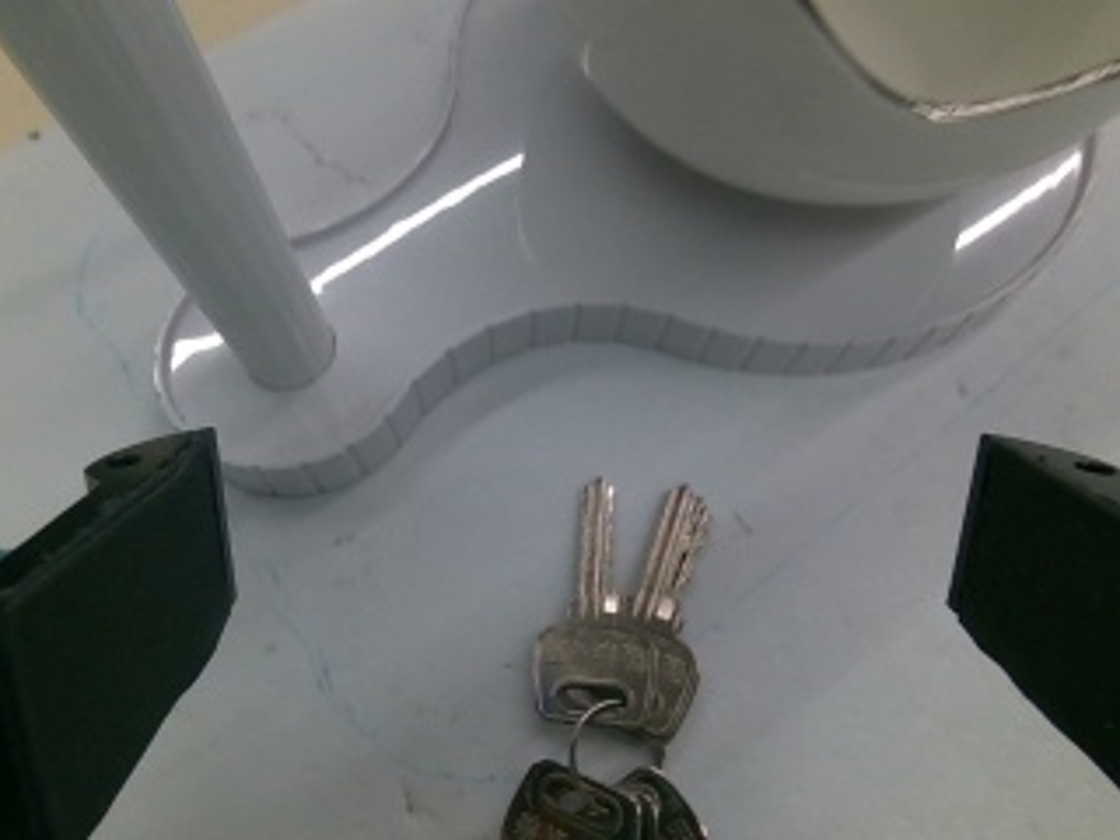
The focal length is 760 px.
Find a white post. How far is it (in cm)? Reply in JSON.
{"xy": [103, 54], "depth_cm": 8.8}
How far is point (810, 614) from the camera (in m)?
0.161
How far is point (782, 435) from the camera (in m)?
0.176
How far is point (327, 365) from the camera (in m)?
0.166
